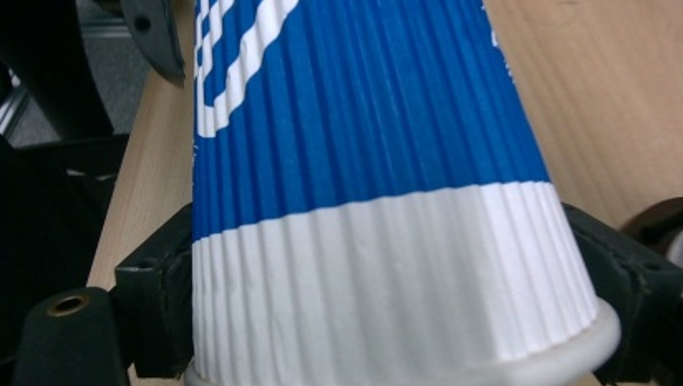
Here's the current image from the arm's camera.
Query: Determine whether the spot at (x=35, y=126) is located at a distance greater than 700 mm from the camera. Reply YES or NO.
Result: YES
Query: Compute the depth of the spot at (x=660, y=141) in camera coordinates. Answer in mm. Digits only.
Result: 204
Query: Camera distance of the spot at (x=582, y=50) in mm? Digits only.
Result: 242
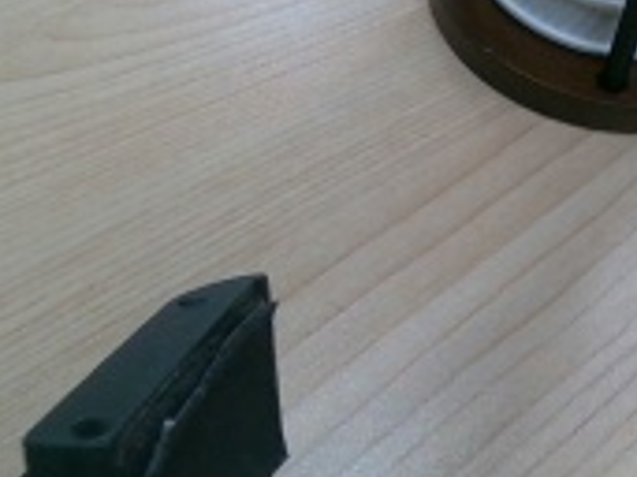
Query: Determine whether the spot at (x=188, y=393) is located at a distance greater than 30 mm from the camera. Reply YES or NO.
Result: YES
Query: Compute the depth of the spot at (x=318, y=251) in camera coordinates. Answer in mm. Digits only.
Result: 193
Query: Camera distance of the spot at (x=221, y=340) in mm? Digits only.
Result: 88
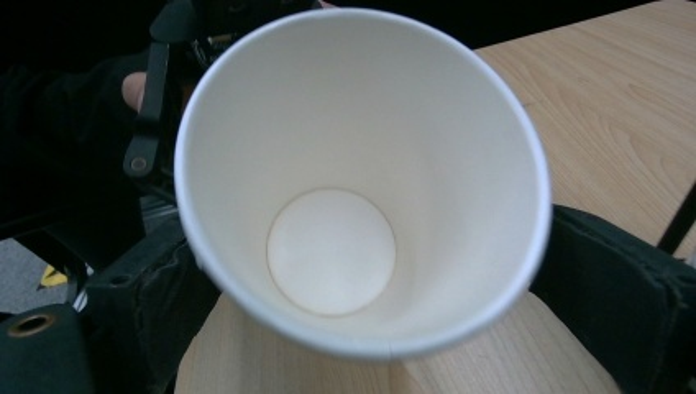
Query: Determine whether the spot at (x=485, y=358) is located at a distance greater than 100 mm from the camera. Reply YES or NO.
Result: YES
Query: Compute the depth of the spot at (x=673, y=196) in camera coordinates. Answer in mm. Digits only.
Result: 237
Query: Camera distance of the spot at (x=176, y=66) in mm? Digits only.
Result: 147
